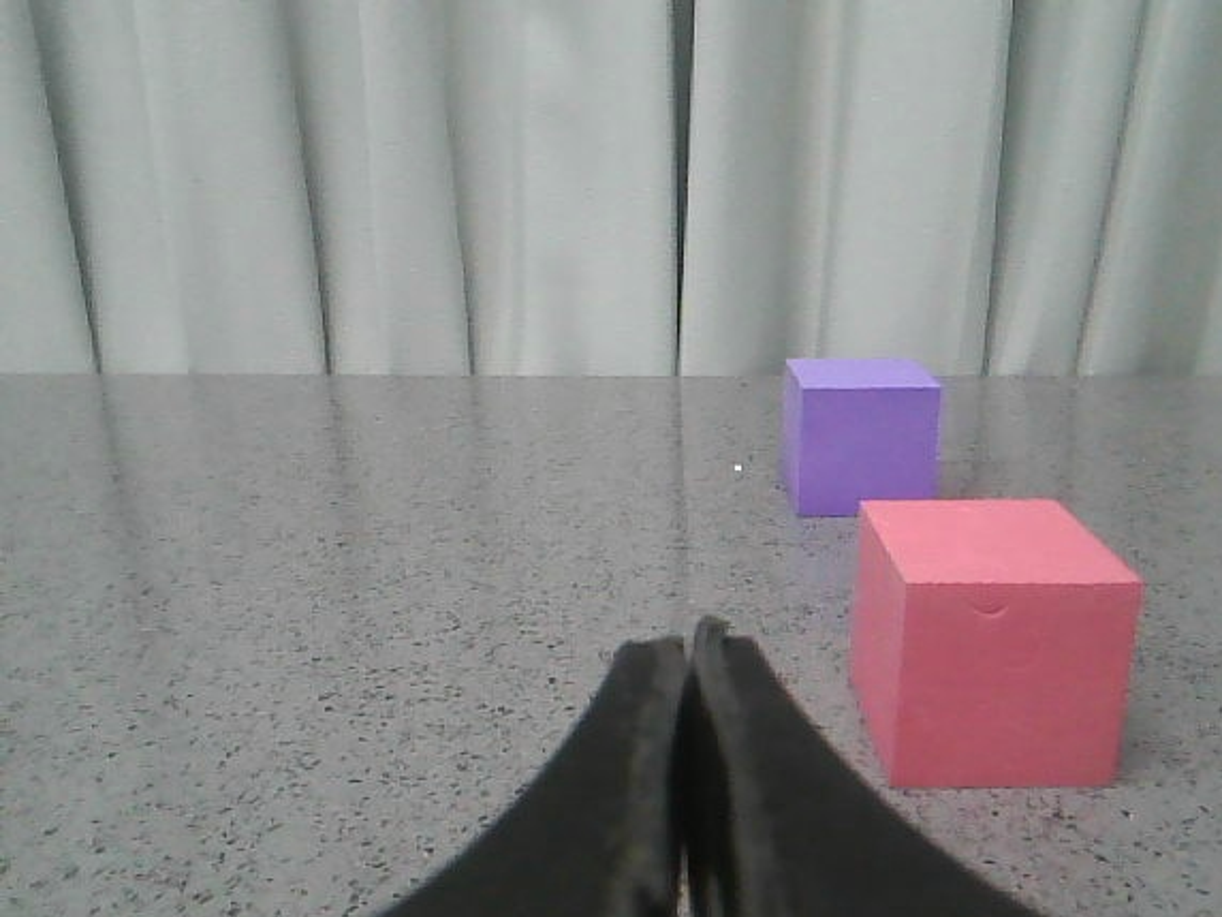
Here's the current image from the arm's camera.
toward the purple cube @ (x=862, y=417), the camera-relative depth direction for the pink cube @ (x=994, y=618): farther
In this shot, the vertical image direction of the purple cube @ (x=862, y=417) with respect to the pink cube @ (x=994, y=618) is up.
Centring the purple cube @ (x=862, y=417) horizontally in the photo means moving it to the left.
